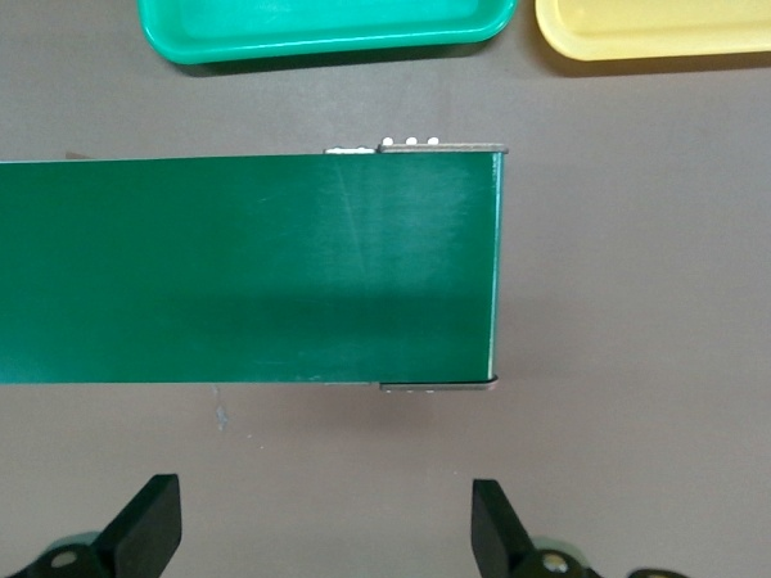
Q: Along the tool's pointing axis, how far past the tip is the green tray at pixel (189, 31)? Report lengths in m. Just the number.
A: 0.217
Q: Along the tool's pointing axis, how far past the tip is the yellow tray at pixel (584, 28)? Report lengths in m. Just the number.
A: 0.208
Q: Gripper needs to face the yellow tray at pixel (584, 28). What's the shift across and up/down? Report lengths in m.
A: right by 0.167 and up by 0.235
Q: Which side would I find the green tray at pixel (189, 31) on relative to my fingers, left or right?
A: left
Q: I want to point straight at the green tray at pixel (189, 31). In my camera view, up or down?
A: up
